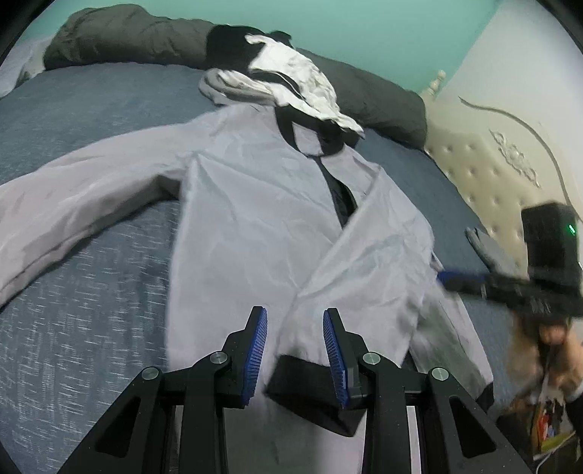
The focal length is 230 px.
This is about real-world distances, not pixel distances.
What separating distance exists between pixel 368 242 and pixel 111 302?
0.31 metres

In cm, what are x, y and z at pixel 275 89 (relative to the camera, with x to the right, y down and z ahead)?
(-3.7, -35.2, 47.4)

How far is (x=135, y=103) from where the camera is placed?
33.1 cm

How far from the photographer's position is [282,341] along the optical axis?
0.588 feet

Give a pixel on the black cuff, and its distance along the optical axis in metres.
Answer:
(312,394), 0.145 metres

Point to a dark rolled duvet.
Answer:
(134, 38)

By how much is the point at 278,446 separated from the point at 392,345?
0.16 m

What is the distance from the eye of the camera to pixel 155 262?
6.98 inches

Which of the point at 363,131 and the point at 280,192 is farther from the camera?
the point at 363,131

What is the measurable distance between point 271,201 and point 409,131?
3.295 feet

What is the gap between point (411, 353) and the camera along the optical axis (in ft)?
0.73

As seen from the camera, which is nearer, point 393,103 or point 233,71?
point 233,71

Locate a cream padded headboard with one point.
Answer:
[493,170]

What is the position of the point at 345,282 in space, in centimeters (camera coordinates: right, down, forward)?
(6.1, 5.0, 25.3)

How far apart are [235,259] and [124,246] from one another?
0.346 feet

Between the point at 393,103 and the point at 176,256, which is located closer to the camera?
the point at 176,256

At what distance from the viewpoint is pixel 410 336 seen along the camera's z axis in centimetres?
24.0

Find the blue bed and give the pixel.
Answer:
[85,106]

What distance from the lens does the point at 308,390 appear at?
0.482ft

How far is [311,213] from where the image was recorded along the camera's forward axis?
30.1cm

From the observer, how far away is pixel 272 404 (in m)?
0.14

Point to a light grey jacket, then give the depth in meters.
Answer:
(255,220), 0.240 meters
